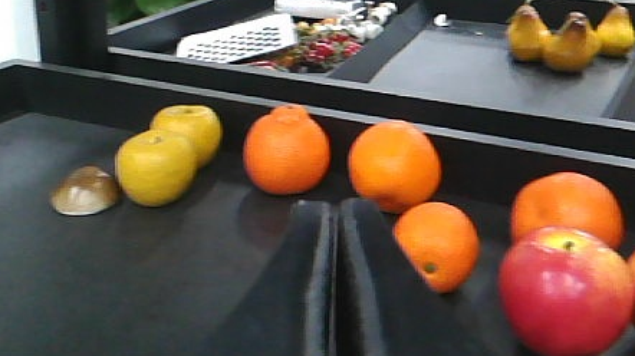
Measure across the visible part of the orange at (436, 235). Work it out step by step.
Physical size ~ 7.0 cm
Edge pixels: (415, 207), (468, 277)
Size in the image = sqrt((468 - 415)**2 + (277 - 207)**2) = 88 px
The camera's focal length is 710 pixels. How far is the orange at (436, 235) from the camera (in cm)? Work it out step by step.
Distance = focal length * physical size / size in the image = 710 * 7.0 / 88 = 56.5 cm
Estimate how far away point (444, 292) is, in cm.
58.9
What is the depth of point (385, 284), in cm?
8.9
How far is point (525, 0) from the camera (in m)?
1.470
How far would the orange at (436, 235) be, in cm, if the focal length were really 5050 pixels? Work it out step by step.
Distance = focal length * physical size / size in the image = 5050 * 7.0 / 88 = 401.7 cm
